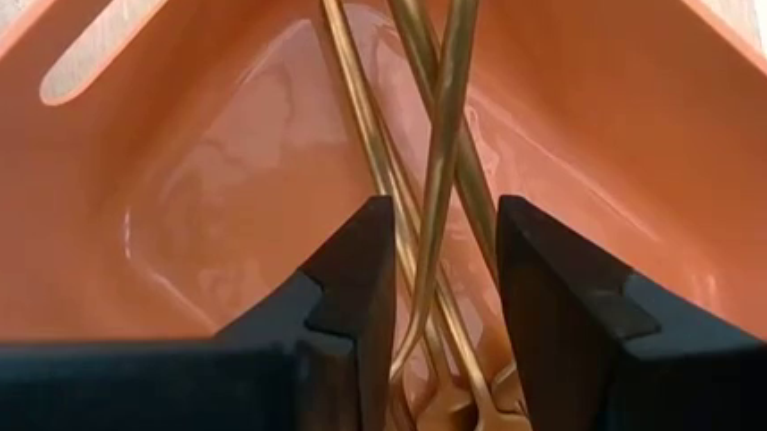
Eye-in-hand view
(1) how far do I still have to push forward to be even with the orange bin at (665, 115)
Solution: Projected onto the approach axis, the distance from the fingertips to the orange bin at (665, 115) comes to 44 mm.
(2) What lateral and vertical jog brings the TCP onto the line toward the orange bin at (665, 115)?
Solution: To aim the arm at the orange bin at (665, 115), jog it 58 mm to the right and 8 mm up.
